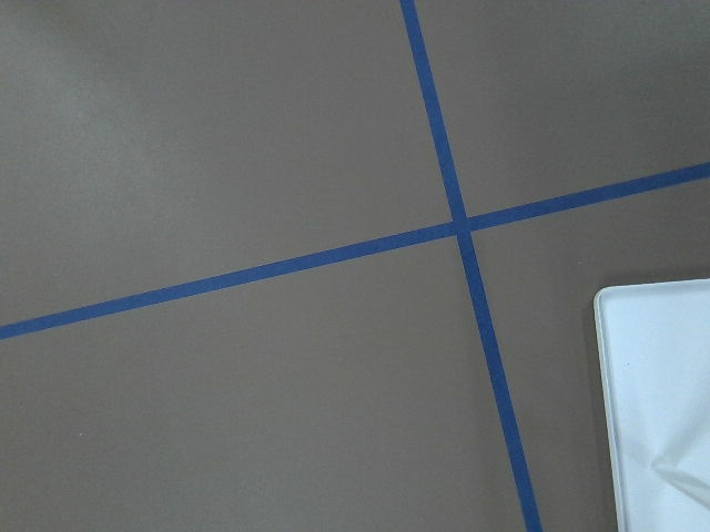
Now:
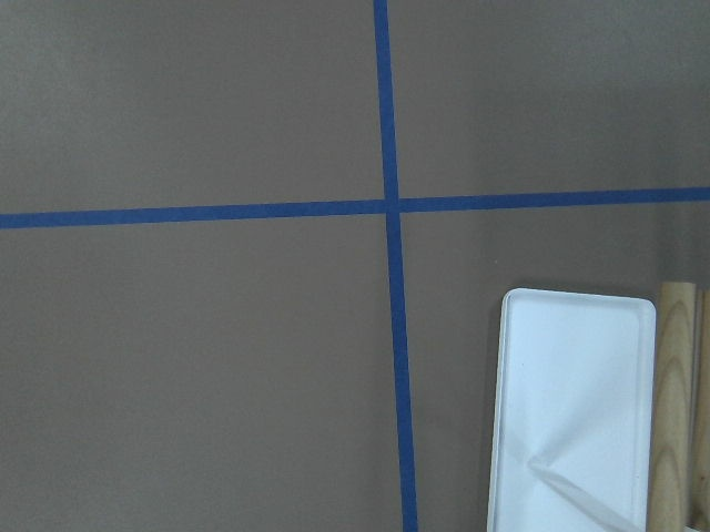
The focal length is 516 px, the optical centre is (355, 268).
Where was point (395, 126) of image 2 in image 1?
[450, 148]
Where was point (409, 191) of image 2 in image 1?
[476, 208]
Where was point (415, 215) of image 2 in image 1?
[486, 231]
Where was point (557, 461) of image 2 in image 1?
[684, 459]
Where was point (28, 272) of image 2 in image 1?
[143, 347]
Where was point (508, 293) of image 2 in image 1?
[598, 293]
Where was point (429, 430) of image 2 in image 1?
[540, 444]
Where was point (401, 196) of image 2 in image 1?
[468, 215]
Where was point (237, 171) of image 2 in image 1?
[308, 221]
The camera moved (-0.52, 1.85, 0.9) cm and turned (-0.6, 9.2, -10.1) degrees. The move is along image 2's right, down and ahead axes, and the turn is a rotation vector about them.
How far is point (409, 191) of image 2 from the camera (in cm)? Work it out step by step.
In image 1: (476, 208)
Lens distortion: small
Without the rotation = (476, 208) rotated by (0.6, -9.2, 10.1) degrees = (400, 219)
Parallax in y = 219 - 191 = 28 px
Pixels from centre = 219 - 268 = -49 px
Depth = (focal length * move down - pixels from centre * move ahead) / parallax = (516 * 1.85 - (-49) * 0.9) / 28 = (954.6 - (-44.1)) / 28 = 998.7 / 28 = 35.7 cm
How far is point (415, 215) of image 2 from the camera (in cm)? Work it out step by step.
In image 1: (486, 231)
Lens distortion: small
Without the rotation = (486, 231) rotated by (0.6, -9.2, 10.1) degrees = (406, 242)
Parallax in y = 242 - 215 = 27 px
Pixels from centre = 242 - 268 = -26 px
Depth = (focal length * move down - pixels from centre * move ahead) / parallax = (516 * 1.85 - (-26) * 0.9) / 27 = (954.6 - (-23.4)) / 27 = 978 / 27 = 36.2 cm
